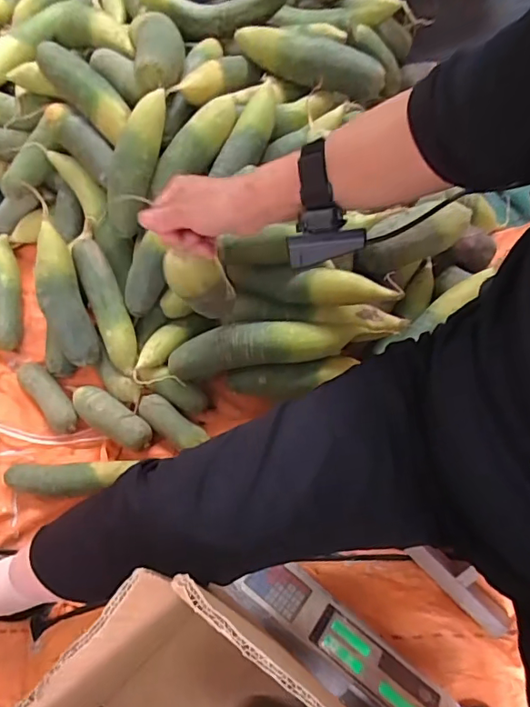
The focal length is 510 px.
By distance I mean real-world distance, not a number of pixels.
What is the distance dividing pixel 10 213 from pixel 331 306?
61.1cm

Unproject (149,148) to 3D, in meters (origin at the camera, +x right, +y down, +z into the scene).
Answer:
(-0.165, -0.280, 0.785)

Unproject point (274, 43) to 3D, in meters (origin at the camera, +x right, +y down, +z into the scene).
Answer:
(0.012, -0.460, 0.877)

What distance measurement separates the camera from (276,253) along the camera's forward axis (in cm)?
71.4

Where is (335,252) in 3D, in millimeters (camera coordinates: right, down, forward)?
(63, -85, 484)

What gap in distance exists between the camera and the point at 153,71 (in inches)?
31.76

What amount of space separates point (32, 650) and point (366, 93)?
95.8 centimetres

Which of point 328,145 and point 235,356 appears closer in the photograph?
point 328,145

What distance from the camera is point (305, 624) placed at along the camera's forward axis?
60.5 centimetres

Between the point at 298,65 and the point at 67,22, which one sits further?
the point at 67,22

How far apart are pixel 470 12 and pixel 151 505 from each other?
4.636ft

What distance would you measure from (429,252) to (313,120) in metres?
0.27

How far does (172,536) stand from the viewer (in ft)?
1.20

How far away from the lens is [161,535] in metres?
0.37

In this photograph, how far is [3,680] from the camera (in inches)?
24.86

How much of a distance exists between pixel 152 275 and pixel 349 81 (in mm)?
425

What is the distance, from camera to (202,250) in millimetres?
552

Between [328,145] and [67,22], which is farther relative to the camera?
[67,22]

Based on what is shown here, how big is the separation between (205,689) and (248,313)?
509mm

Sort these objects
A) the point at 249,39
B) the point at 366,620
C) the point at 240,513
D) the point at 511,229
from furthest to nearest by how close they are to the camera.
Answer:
the point at 511,229, the point at 249,39, the point at 366,620, the point at 240,513

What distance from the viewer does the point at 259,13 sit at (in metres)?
0.94

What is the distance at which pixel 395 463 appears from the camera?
0.46m

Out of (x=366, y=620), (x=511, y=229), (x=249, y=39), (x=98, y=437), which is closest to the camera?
(x=366, y=620)
